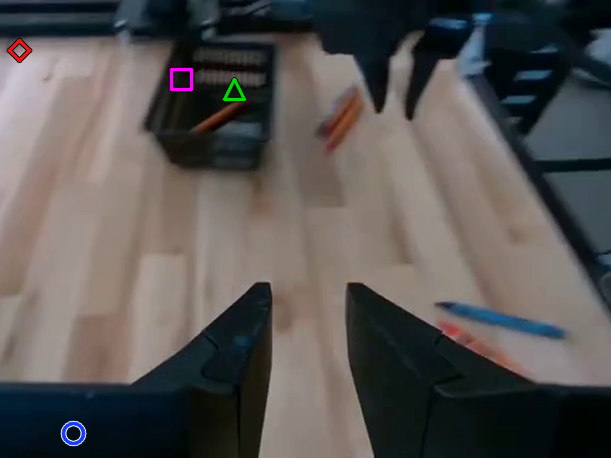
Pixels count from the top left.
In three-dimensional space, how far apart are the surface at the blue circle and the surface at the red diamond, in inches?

roughly 24.1 inches

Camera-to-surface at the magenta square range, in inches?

roughly 16.8 inches

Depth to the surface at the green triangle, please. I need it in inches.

roughly 18.1 inches

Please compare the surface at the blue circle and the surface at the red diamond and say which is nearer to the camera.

the surface at the blue circle

